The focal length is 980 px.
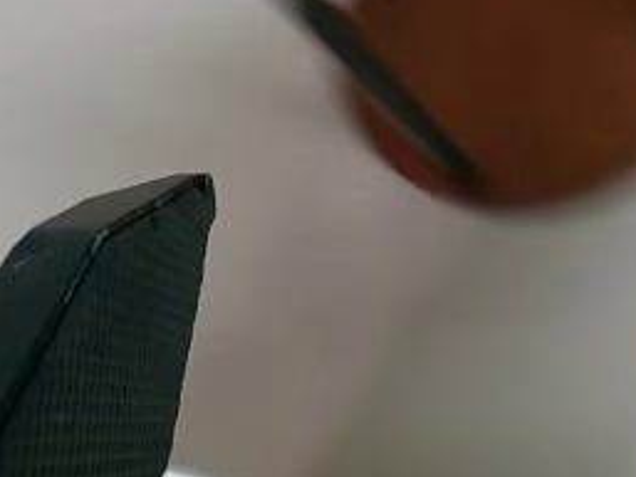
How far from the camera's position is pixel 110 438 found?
0.079 meters

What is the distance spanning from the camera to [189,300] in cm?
10.0

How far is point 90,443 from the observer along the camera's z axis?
0.248ft

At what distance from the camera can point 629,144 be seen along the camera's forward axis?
22.6 centimetres

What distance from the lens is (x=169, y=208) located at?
9.3cm

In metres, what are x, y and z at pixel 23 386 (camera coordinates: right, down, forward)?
(-0.019, 0.010, 0.067)

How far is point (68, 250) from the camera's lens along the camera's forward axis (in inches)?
3.09

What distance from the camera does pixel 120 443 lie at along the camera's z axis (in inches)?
3.20

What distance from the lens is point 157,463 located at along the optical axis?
0.091 m

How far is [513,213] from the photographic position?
240 millimetres
